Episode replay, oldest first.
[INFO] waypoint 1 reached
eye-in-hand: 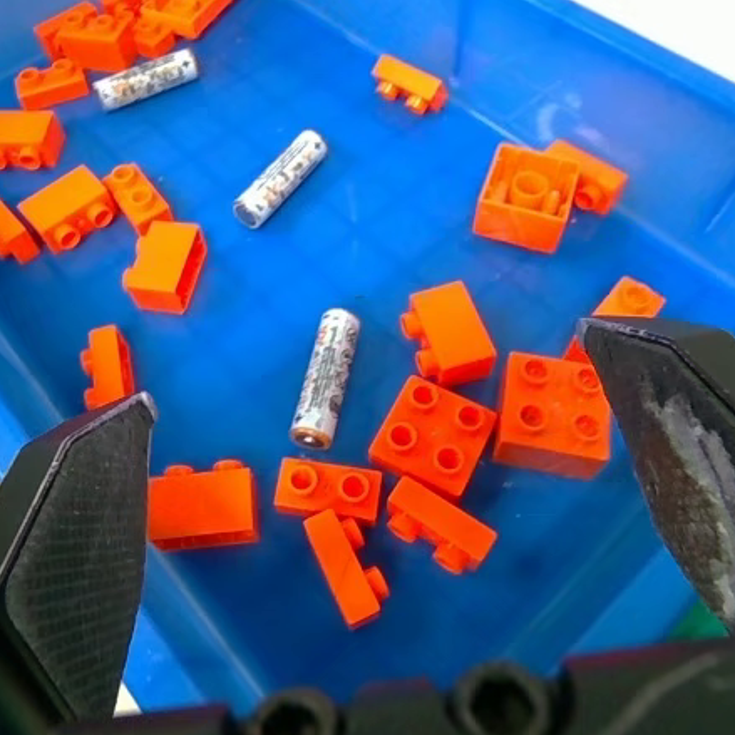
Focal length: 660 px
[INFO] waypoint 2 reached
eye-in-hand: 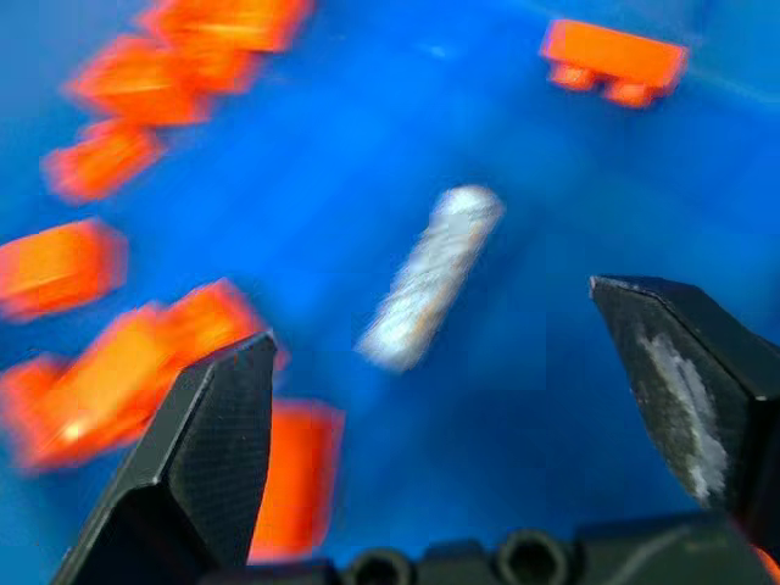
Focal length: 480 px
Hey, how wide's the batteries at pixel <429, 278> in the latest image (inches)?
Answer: It's about 0.8in across.
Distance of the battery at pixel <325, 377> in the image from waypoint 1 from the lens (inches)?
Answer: 8.1in, roughly.
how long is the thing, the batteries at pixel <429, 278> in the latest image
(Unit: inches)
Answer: It comes to about 2.7in.
